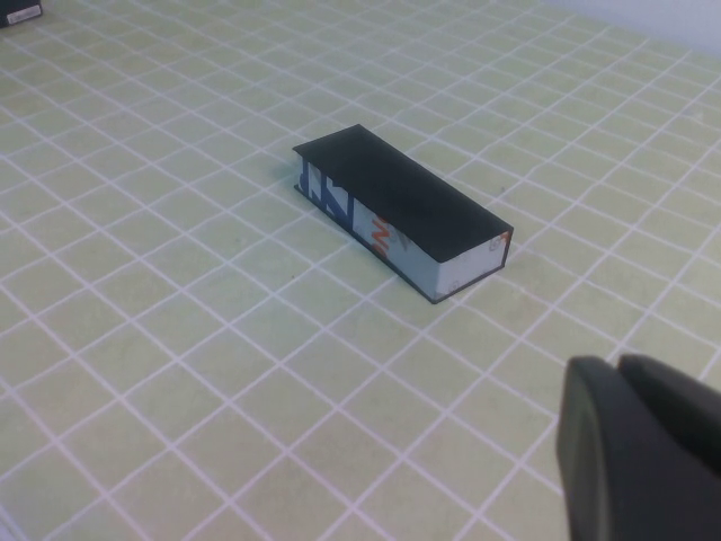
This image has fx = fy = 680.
Input: the spot at pixel 702,377 vs the spot at pixel 668,441, which is further away
Output: The spot at pixel 702,377.
Input: the spot at pixel 310,205 vs the spot at pixel 390,309, which is further away
Output: The spot at pixel 310,205.
Input: the spot at pixel 573,18 vs the spot at pixel 409,254, which is further away
Output: The spot at pixel 573,18.
Input: Work out how far the spot at pixel 661,272 is from the camera's viewpoint.
Output: About 51.2 cm.
